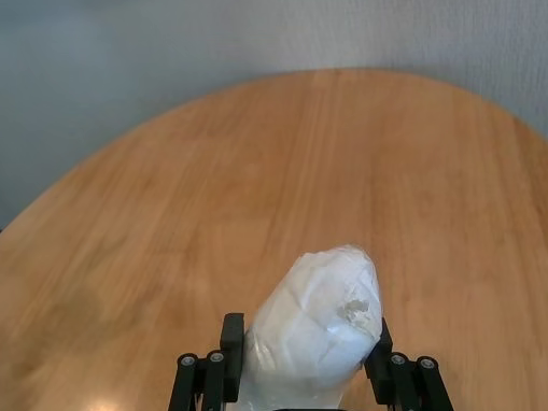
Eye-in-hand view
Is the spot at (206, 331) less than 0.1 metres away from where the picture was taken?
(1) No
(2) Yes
1
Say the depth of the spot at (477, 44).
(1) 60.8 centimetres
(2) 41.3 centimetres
2
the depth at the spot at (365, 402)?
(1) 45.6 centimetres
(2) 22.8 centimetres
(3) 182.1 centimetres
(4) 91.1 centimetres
2
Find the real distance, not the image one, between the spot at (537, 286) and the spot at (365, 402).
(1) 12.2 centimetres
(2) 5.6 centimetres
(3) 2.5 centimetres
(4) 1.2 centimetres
1
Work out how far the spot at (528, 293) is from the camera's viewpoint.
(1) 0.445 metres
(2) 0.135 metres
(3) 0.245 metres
3
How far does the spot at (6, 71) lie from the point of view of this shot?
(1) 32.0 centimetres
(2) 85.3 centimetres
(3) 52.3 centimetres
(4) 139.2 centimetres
2
